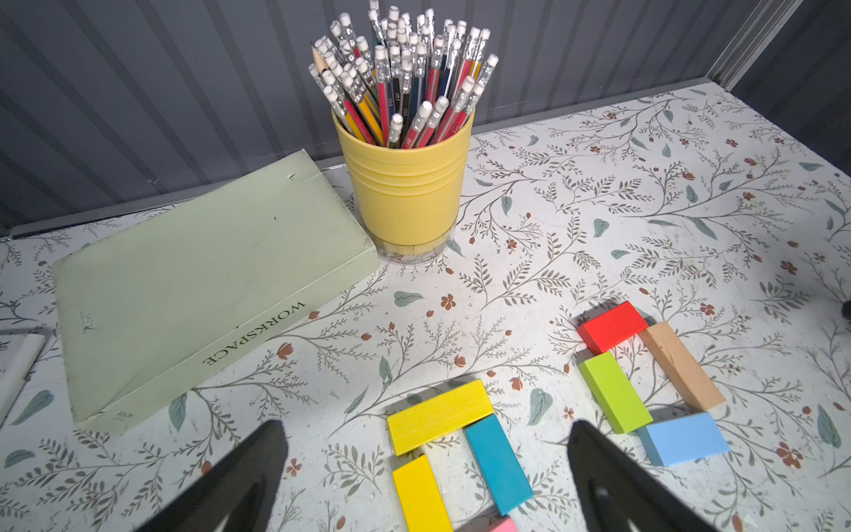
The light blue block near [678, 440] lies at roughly 0.246 meters from the camera.
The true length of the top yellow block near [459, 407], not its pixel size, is 0.088 meters.
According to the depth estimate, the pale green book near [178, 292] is 0.283 meters from the camera.
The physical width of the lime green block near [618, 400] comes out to 0.033 meters.
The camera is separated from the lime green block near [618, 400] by 0.262 meters.
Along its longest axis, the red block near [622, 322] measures 0.063 meters.
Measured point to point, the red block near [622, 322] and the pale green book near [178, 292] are 0.432 meters apart.
